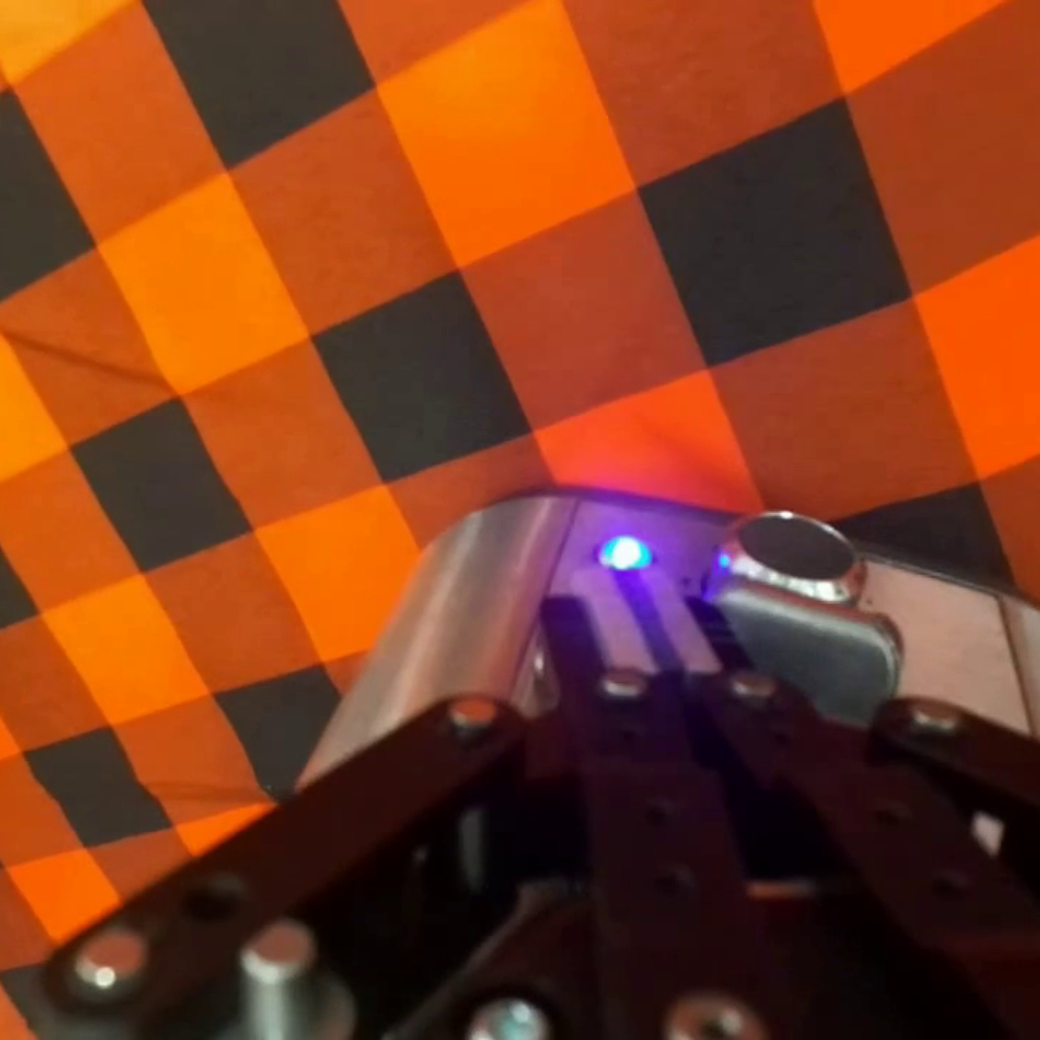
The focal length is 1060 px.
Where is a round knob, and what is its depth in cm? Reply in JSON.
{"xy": [786, 551], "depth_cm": 18.0}
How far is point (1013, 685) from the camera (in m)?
0.178
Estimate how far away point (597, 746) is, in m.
0.116
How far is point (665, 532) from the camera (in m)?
0.218
